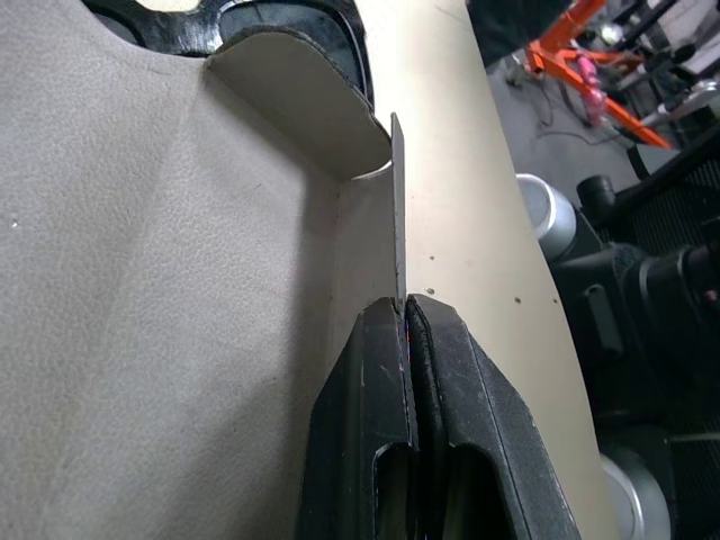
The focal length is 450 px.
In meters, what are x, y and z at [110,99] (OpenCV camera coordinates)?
(-0.061, -0.042, 0.107)

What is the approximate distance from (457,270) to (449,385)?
9.9 centimetres

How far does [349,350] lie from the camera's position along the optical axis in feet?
0.23

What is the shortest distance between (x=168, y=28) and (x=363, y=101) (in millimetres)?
63

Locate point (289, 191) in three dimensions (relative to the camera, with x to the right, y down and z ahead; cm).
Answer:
(-2.0, -2.2, 12.6)

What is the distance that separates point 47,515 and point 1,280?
0.137 feet

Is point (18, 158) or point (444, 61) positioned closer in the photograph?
point (18, 158)

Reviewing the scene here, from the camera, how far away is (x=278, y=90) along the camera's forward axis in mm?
125

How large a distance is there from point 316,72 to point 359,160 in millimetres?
32

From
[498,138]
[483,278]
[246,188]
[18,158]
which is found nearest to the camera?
[18,158]

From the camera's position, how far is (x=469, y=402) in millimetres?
62

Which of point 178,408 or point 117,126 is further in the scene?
point 117,126

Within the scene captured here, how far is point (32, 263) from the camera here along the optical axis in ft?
0.27

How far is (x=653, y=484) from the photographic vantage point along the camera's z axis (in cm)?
28.0

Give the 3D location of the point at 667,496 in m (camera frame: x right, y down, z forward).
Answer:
(0.201, 0.149, 0.282)

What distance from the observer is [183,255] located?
0.10 metres

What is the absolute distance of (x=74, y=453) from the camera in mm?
73

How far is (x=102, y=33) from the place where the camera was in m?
0.12

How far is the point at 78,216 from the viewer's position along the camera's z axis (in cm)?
9.1

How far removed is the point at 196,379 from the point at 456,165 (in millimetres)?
142

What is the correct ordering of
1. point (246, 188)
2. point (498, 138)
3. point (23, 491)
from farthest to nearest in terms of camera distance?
point (498, 138) > point (246, 188) > point (23, 491)

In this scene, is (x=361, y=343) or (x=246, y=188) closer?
(x=361, y=343)

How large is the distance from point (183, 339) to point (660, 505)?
1.060ft
